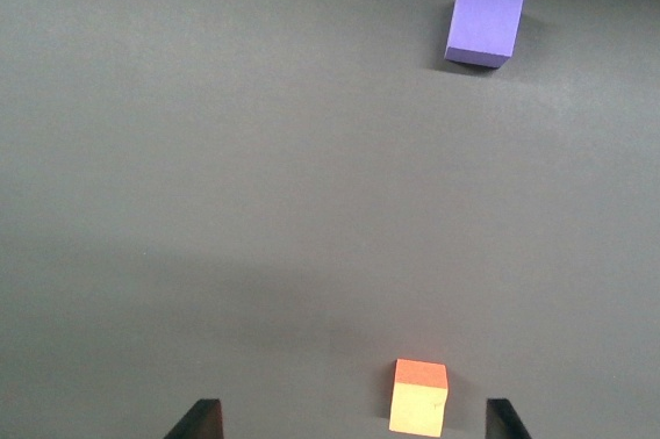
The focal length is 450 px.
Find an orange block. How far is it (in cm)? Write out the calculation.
Location: (420, 393)
Edge pixels: (414, 433), (424, 363)
Size in pixels = √((424 - 414)² + (433 - 363)²) = 71 px
True size ≈ 8.1 cm
Distance from the camera = focal length · true size / size in pixels = 450 · 8.1 / 71 = 51.3 cm
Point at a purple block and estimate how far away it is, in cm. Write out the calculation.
Location: (486, 15)
Edge pixels: (453, 18), (517, 30)
Size in pixels = √((517 - 453)² + (30 - 18)²) = 65 px
True size ≈ 6.2 cm
Distance from the camera = focal length · true size / size in pixels = 450 · 6.2 / 65 = 42.9 cm
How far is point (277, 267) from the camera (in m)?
0.548
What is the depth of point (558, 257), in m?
0.518
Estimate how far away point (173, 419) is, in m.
0.601
